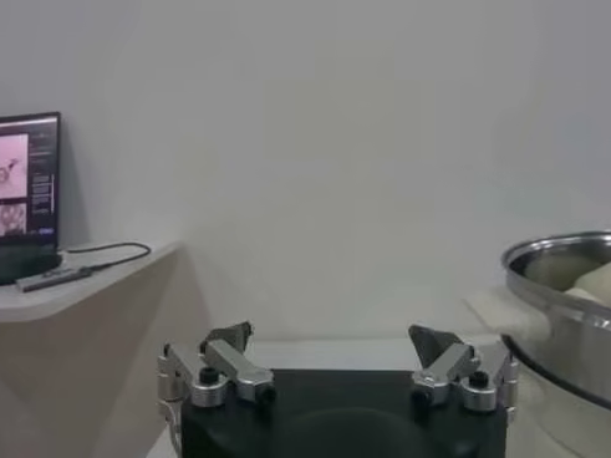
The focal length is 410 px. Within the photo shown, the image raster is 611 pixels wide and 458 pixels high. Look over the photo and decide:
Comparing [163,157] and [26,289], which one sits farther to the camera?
[163,157]

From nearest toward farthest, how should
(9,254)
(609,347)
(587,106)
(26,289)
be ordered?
(609,347) → (26,289) → (9,254) → (587,106)

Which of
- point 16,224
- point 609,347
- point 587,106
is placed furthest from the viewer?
point 16,224

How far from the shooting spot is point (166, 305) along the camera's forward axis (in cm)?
77.3

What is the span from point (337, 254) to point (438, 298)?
0.191 metres

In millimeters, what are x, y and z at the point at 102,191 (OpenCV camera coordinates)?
(-372, -69, 759)

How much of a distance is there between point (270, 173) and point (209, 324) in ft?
0.994

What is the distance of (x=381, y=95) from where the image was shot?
672mm

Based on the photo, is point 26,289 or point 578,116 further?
point 578,116

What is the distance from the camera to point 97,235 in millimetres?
772

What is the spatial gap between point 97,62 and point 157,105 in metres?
0.131

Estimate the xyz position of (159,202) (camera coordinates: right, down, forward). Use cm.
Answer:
(-26.3, -4.8, 74.8)

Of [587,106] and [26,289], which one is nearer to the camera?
[26,289]

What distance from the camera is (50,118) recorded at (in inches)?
29.38

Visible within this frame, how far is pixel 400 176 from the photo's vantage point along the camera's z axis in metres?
0.686

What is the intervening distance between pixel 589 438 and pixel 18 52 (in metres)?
0.981

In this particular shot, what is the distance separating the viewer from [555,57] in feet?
2.063

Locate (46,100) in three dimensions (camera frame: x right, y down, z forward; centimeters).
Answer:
(-47.0, -23.4, 75.2)

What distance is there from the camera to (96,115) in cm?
74.2

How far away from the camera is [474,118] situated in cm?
65.7

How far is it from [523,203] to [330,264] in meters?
0.338

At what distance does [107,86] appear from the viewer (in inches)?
28.83

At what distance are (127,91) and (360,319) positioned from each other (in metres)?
0.576
